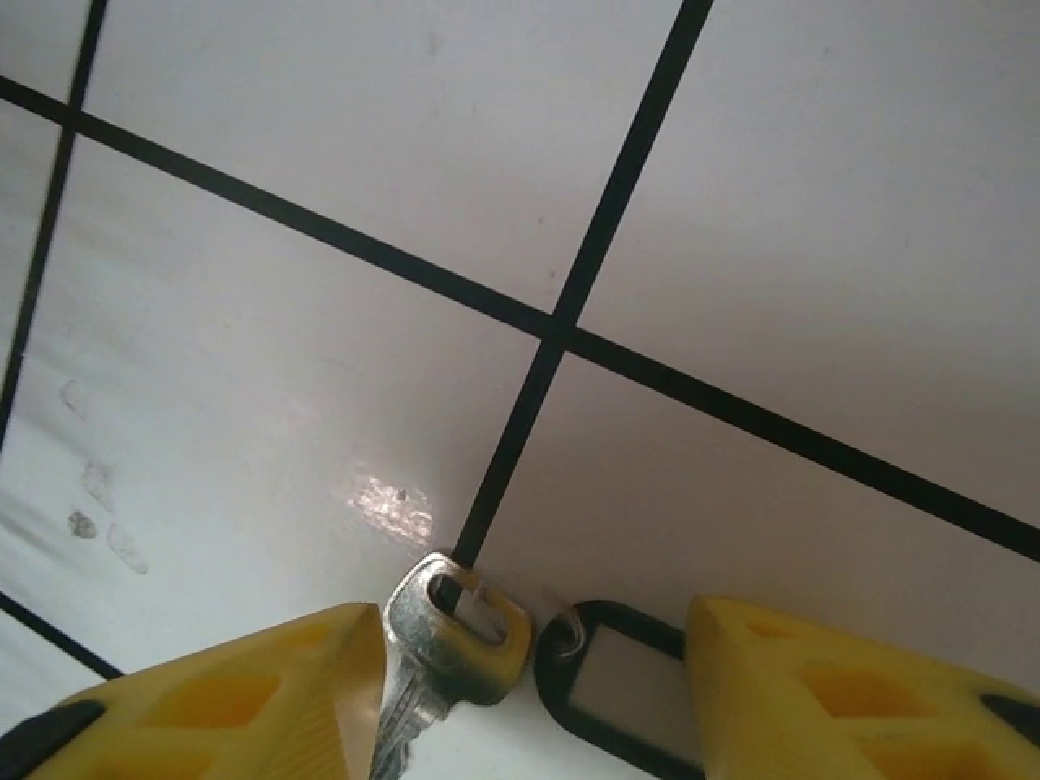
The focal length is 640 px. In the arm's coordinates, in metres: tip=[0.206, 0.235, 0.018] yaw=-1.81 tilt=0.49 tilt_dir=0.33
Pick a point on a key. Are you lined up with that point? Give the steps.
Key: at (455, 626)
Going straight down, the gripper lands at: (547, 612)
Gap right in the picture ≈ -0.016 m
Gap up in the picture ≈ -0.004 m
Picture right, in the arm's axes = (cos(yaw), sin(yaw)) = (cos(-1.81), sin(-1.81)) = (-0.237, -0.972)
Picture up, in the arm's axes = (-sin(yaw), cos(yaw)) = (0.972, -0.237)
Move = gap right × picture right + gap up × picture up = -0.016 × (-0.237, -0.972) + (-0.004) × (0.972, -0.237) = (0.000, 0.017) m
Goal = tip + move = (0.206, 0.235) + (0.000, 0.017) = (0.206, 0.252) m
Length of the move = √(0.000² + 0.017²) = 0.017 m
Lined up (within 0.02 m)? 0.017 < 0.02, so yes
